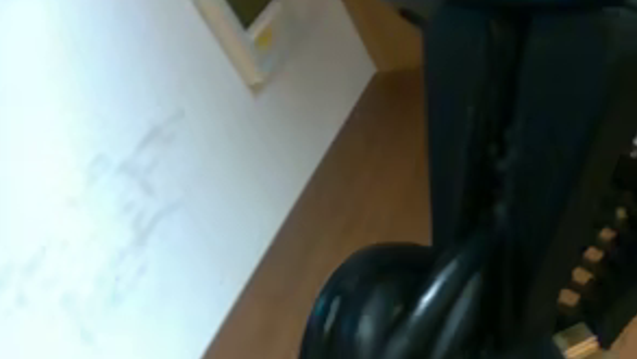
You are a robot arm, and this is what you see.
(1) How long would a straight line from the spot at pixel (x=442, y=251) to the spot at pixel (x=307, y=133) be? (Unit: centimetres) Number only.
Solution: 78.7
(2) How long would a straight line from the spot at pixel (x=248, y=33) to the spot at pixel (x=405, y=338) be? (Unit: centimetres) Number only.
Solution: 75.0
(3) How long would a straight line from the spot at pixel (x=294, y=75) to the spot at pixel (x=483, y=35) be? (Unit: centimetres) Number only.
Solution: 78.5
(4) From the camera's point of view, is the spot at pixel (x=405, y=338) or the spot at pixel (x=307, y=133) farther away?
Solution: spot at pixel (x=307, y=133)
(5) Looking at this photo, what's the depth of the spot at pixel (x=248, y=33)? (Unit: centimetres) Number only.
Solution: 83.3
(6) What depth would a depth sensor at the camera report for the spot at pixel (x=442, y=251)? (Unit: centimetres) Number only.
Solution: 12.6
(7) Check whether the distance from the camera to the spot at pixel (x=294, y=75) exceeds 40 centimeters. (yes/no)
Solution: Yes.
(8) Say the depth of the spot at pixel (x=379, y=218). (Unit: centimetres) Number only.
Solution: 77.4
